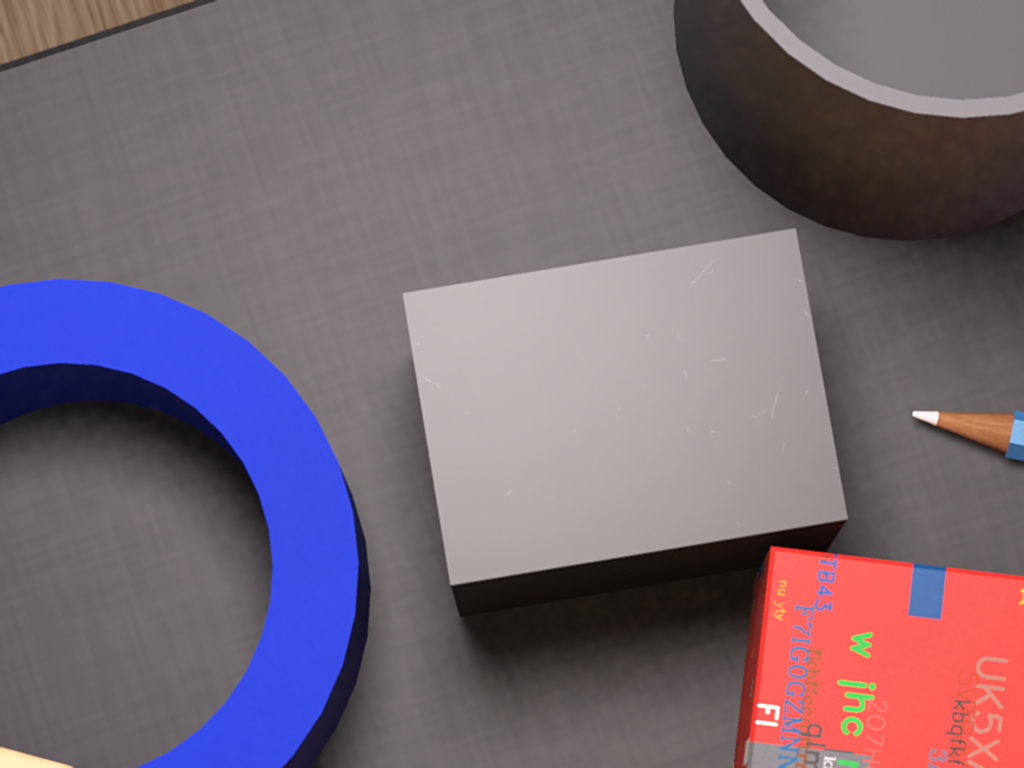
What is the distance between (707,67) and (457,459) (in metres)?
0.091

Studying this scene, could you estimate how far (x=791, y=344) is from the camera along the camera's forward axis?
694mm

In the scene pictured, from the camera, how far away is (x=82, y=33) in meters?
1.676

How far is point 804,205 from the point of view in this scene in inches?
29.65

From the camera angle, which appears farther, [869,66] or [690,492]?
[869,66]

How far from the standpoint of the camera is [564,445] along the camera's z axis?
0.692 m

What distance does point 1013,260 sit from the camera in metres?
0.761

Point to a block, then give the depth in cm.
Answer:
(625, 421), 69.2 cm

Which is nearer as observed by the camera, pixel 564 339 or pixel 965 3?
pixel 564 339

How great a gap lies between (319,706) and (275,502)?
0.038m

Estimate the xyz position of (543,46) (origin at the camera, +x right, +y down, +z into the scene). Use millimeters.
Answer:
(6, -66, 769)

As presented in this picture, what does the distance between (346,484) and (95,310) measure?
0.185 feet

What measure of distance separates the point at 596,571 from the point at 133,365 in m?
0.092

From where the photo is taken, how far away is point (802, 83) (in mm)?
665

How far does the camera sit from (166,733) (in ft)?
2.460

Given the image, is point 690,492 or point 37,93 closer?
point 690,492

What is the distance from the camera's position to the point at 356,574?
706 millimetres

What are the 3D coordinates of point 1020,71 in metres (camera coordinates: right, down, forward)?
(0.099, -0.061, 0.763)
